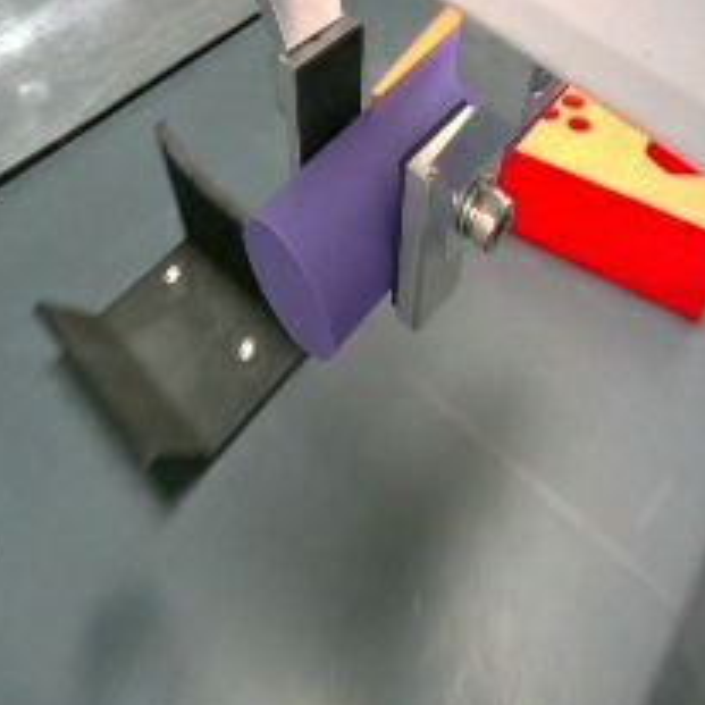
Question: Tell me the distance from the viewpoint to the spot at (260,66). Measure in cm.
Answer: The camera is 49.4 cm from the spot at (260,66).

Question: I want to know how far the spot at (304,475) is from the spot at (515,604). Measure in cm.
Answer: Estimated: 11.2 cm.

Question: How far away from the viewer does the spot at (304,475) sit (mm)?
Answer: About 279 mm.

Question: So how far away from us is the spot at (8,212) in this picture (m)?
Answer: Looks like 0.407 m.

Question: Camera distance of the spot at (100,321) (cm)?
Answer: The camera is 32.8 cm from the spot at (100,321).

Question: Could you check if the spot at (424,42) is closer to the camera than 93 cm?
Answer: Yep

